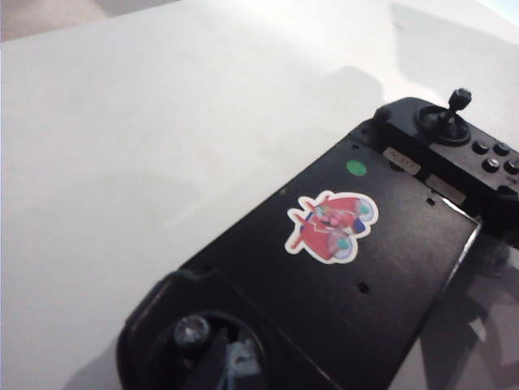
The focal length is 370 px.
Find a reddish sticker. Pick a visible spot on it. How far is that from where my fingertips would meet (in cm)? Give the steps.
Where the fingertips would meet: at (230, 343), depth ≈ 9.5 cm
Reddish sticker: at (330, 223), depth ≈ 16.1 cm
Forward = object depth - fingertip depth = 16.1 - 9.5 = 6.6 cm
Right of the fingertips ≈ 3.7 cm
Down from the fingertips ≈ -2.6 cm
Distance = √(forward² + right² + down²) = √(6.6² + 3.7² + (-2.6)²) = 8.0 cm
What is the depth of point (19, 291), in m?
0.141
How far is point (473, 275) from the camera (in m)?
0.202
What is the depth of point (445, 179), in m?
0.190
